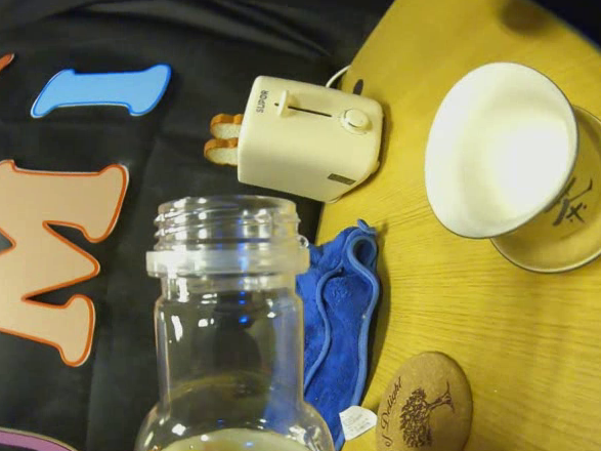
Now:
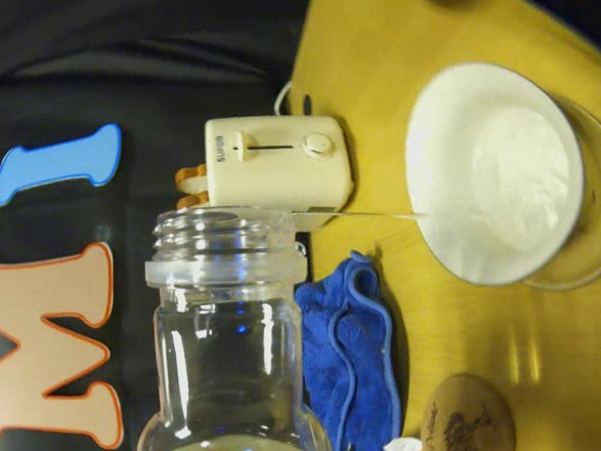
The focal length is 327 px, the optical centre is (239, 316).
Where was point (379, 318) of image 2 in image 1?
[368, 286]
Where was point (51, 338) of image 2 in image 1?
[47, 244]
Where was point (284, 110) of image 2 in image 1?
[334, 86]
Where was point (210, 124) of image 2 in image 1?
[259, 79]
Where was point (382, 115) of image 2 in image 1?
[425, 109]
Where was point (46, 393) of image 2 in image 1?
[26, 296]
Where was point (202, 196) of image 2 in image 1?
[231, 141]
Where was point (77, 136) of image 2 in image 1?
[128, 69]
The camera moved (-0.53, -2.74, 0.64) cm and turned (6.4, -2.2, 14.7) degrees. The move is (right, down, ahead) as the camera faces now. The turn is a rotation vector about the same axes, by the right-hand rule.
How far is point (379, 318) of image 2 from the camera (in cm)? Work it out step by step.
Match in image 1: (368, 286)
Lens distortion: too large to triangulate
Estimated depth ≈ 22.7 cm
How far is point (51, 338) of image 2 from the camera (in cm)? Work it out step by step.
Match in image 1: (47, 244)
Lens distortion: too large to triangulate
Estimated depth ≈ 45.2 cm
